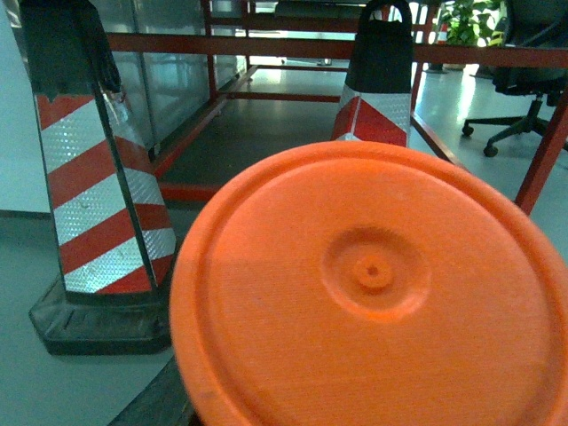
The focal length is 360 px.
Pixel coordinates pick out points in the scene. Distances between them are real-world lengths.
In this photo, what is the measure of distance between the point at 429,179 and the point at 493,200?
0.041 feet

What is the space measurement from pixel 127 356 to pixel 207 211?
0.800 meters

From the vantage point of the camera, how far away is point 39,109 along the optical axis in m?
0.593

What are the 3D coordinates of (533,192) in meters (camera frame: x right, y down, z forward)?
(0.702, -0.084, 1.023)

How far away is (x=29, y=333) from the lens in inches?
31.38

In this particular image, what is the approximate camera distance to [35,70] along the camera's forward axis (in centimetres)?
57.4

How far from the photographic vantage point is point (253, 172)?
75 mm

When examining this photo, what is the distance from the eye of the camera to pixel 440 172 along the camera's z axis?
73 millimetres

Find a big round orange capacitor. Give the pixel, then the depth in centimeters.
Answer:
(372, 285), 7.2 centimeters

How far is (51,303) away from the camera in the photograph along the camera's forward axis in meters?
0.781

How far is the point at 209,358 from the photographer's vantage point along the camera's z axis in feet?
0.219

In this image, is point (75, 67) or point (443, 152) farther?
point (443, 152)

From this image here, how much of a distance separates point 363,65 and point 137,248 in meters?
0.556

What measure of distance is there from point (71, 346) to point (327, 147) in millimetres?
839

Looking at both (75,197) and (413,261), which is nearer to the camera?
(413,261)

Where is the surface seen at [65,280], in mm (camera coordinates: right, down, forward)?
(-466, 122, 738)

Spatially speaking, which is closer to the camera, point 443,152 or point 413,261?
point 413,261

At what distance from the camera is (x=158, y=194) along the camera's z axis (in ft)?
2.651
